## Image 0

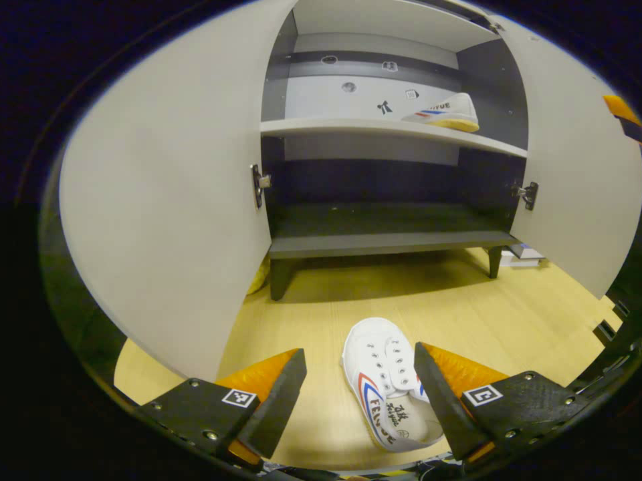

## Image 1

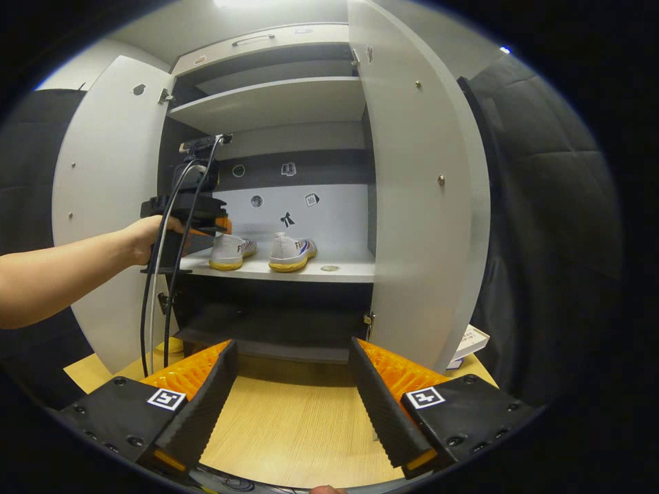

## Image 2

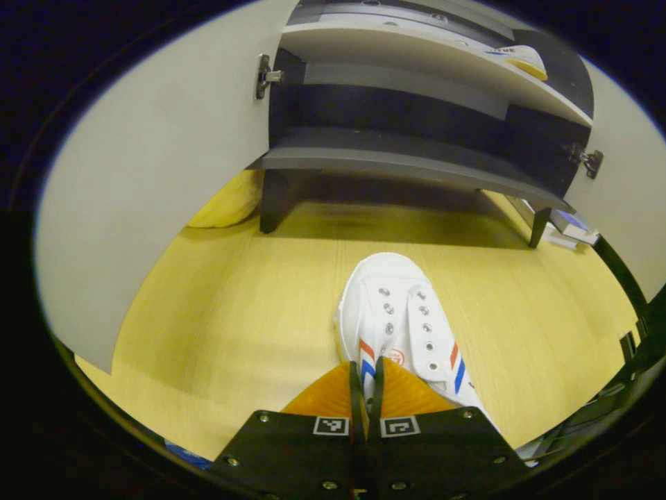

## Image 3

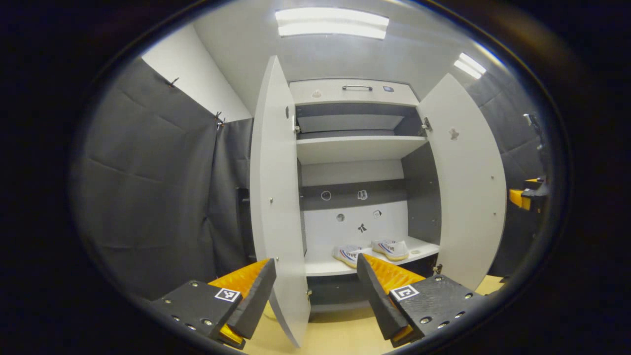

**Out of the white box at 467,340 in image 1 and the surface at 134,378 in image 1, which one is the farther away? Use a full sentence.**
Looking at the white box at 467,340 in image 1 and the surface at 134,378 in image 1, the one further back is the white box at 467,340 in image 1.

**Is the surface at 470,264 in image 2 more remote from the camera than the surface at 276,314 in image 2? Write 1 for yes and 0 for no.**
1

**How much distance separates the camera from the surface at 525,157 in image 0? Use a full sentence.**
The photo places the surface at 525,157 in image 0 at a depth of 247 mm.

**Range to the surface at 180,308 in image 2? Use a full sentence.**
The scene depth at the surface at 180,308 in image 2 is 210 mm.

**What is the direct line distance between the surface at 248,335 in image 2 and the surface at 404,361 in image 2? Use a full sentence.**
A string stretched from the surface at 248,335 in image 2 to the surface at 404,361 in image 2 would measure 150 mm.

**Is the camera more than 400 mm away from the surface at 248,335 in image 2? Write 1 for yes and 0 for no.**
0

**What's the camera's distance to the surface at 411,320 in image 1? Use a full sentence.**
The depth of the surface at 411,320 in image 1 is 191 mm.

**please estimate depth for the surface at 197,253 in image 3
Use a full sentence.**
Relative to the camera, the surface at 197,253 in image 3 sits at a depth of 637 mm.

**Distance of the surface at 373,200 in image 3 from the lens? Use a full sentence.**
The distance between the lens and the surface at 373,200 in image 3 is 603 mm.

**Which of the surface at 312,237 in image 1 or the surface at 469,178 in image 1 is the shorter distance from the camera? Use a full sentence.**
Comparing the surface at 312,237 in image 1 with the surface at 469,178 in image 1, the nearer to the camera is the surface at 469,178 in image 1.

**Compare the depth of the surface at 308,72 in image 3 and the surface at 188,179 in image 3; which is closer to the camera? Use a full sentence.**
Depth-wise, of the surface at 308,72 in image 3 and the surface at 188,179 in image 3, the nearer is the surface at 188,179 in image 3.

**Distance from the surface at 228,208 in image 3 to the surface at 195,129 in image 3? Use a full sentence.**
A string stretched from the surface at 195,129 in image 3 to the surface at 228,208 in image 3 would measure 684 mm.

